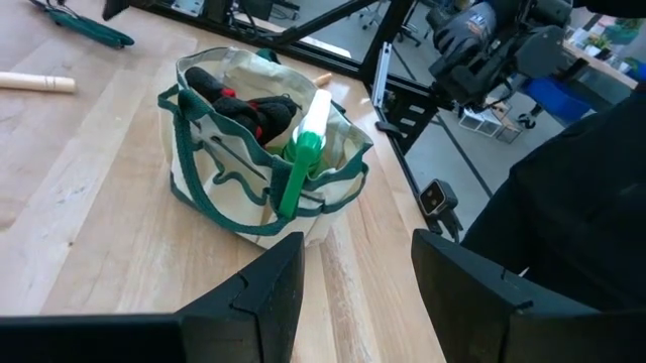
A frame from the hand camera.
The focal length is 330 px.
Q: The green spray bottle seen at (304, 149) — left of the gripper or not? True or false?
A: True.
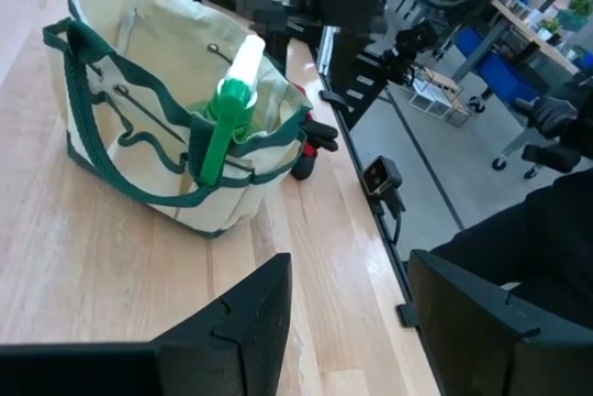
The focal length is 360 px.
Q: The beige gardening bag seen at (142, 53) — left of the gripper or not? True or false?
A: True.
